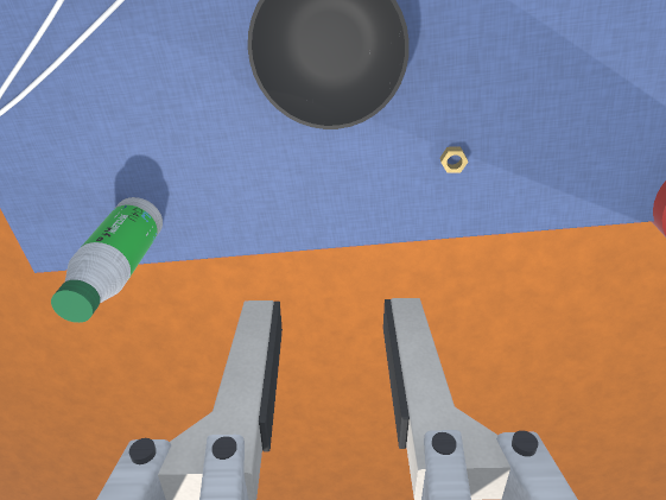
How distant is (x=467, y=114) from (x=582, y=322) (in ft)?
5.020

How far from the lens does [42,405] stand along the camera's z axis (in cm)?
211.9

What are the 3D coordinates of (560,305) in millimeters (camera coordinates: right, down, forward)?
(740, 180, 1693)

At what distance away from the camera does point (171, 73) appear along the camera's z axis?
0.414m

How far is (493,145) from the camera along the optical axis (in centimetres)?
43.0

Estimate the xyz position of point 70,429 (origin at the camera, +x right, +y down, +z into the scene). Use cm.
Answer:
(-108.6, 74.1, 219.1)

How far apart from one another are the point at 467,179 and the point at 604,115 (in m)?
0.117

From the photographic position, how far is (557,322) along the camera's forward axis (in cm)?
173.1

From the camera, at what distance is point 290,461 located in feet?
7.286

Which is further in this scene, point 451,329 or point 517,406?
point 517,406

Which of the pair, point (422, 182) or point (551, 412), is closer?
point (422, 182)

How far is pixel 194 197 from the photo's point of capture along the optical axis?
1.557 ft

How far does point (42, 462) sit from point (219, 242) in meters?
2.366

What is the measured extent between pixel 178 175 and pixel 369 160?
17.0 centimetres

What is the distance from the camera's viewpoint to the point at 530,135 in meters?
0.424

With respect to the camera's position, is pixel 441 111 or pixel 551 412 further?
pixel 551 412

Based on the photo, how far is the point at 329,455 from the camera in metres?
2.184
